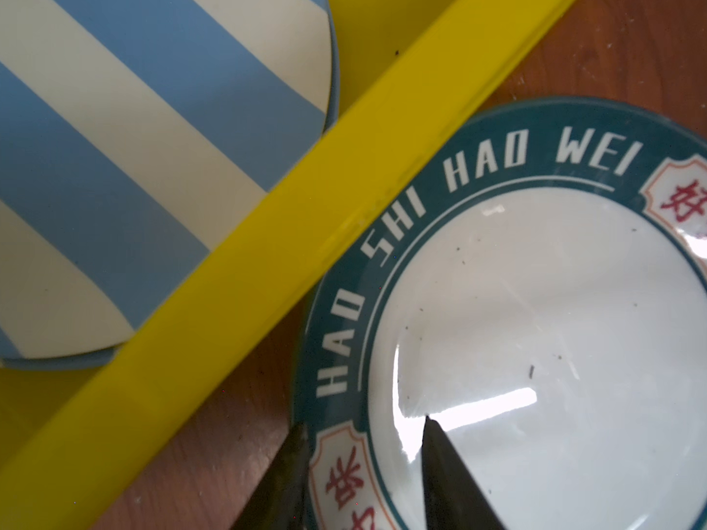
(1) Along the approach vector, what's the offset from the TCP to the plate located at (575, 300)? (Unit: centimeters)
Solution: 5.0 cm
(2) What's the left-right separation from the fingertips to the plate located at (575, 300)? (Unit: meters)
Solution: Right 0.087 m
